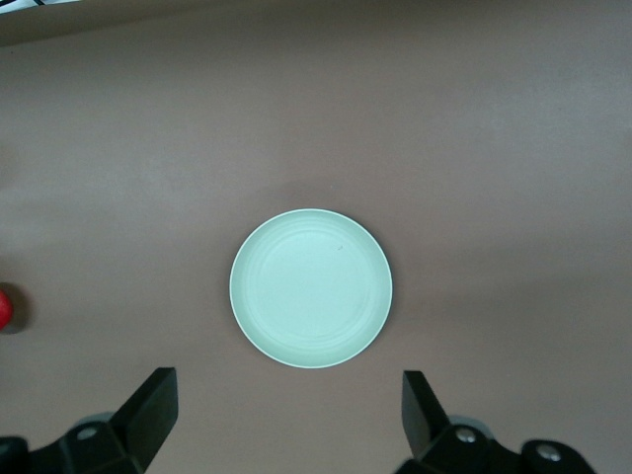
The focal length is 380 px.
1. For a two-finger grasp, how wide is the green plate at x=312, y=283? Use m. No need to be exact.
Around 0.23 m across.
